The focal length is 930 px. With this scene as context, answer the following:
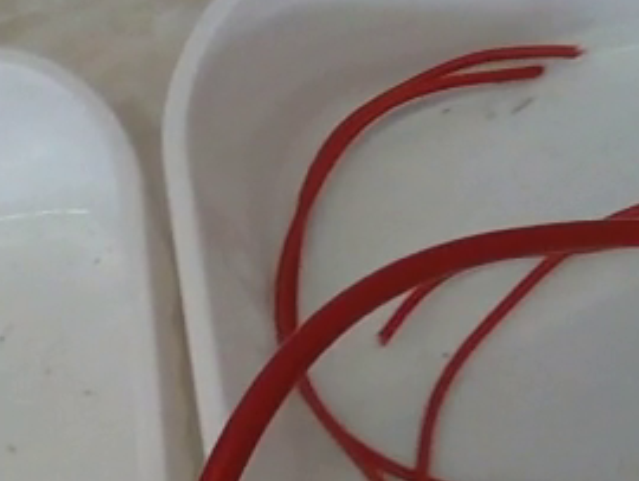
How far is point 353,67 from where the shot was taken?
0.250 m

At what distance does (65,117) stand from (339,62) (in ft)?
0.233

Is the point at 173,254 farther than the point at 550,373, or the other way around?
the point at 550,373

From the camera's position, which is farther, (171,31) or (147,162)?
(171,31)

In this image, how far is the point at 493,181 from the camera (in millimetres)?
253

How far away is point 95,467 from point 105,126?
0.310 ft

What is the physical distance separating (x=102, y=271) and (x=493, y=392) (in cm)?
10.9

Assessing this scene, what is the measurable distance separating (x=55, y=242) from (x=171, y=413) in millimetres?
102

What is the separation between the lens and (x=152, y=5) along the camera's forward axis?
11.49 inches

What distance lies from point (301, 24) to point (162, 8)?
0.081 m

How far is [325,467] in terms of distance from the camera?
0.231 m

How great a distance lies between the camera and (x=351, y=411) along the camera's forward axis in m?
0.237

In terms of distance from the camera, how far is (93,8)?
0.295 metres

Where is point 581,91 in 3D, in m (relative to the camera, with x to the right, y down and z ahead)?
(0.065, -0.037, 0.257)

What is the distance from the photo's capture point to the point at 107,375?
0.249 meters

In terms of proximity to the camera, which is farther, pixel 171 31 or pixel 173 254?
pixel 171 31

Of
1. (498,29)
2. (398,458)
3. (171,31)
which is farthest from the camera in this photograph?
(171,31)

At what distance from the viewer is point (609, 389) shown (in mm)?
231

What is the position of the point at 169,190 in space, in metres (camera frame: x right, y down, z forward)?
(-0.032, -0.010, 0.196)

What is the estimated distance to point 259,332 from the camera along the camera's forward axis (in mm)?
224

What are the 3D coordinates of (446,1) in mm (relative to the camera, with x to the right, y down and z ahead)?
(29, -57, 240)

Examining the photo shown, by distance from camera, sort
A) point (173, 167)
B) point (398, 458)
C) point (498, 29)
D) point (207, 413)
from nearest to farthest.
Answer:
1. point (207, 413)
2. point (173, 167)
3. point (398, 458)
4. point (498, 29)

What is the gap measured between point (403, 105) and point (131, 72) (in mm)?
83
